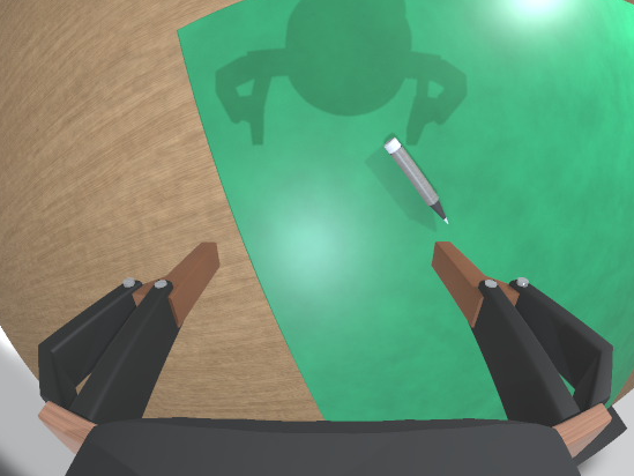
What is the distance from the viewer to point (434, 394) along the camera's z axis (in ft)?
1.034

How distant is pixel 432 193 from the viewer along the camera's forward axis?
209mm

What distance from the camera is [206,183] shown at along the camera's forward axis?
1.167 m

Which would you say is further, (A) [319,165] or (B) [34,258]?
(B) [34,258]

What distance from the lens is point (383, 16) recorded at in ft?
0.551

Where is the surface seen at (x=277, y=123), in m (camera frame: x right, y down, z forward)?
(-0.030, -0.088, 0.204)

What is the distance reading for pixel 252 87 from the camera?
19.3cm

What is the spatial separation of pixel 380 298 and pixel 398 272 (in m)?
0.032

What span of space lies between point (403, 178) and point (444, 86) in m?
0.084

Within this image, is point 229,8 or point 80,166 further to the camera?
point 80,166

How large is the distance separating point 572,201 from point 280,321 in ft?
1.102

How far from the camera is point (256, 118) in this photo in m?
0.202

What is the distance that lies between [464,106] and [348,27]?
112 mm

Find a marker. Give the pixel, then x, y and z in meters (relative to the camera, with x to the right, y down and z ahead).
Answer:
[415, 176], at (0.075, -0.047, 0.204)

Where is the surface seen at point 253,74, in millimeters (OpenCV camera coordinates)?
(-49, -125, 189)

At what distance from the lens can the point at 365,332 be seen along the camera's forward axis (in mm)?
274

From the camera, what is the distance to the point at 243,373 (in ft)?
5.255

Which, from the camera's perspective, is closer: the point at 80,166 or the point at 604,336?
the point at 604,336
